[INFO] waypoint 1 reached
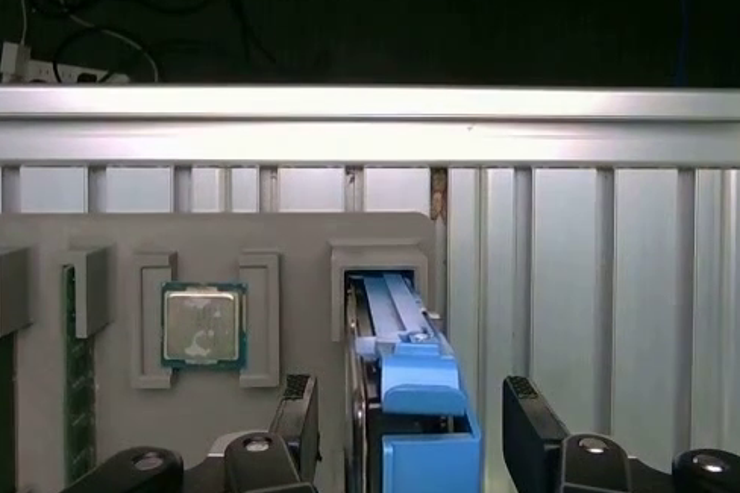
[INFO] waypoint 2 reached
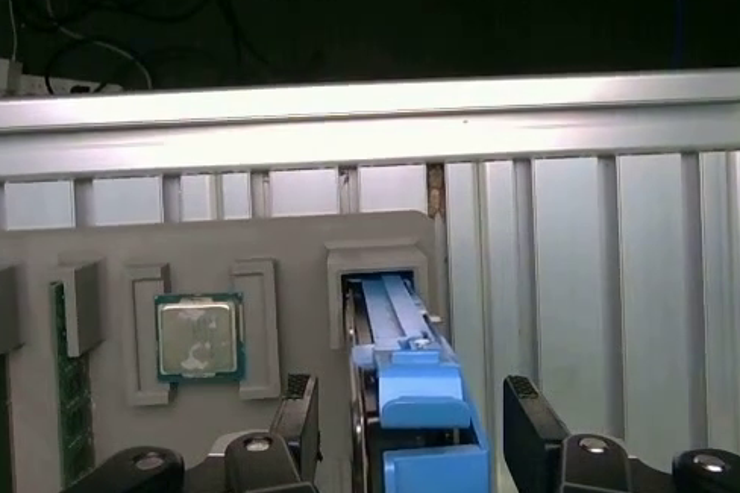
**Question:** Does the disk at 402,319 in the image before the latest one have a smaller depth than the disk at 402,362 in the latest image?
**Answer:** no

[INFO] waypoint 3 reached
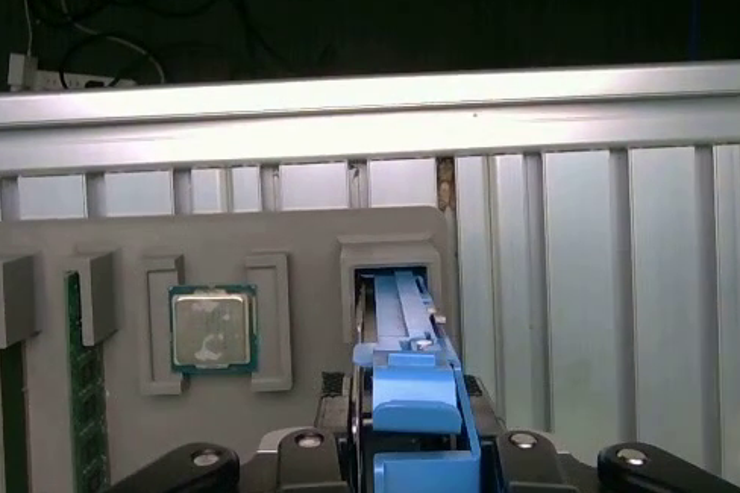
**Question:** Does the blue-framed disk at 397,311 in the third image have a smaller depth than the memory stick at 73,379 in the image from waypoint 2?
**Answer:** yes

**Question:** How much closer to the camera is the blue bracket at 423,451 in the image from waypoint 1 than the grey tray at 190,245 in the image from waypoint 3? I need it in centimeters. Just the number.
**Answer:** 14.0

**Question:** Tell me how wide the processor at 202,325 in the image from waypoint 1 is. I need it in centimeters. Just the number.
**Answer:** 3.7

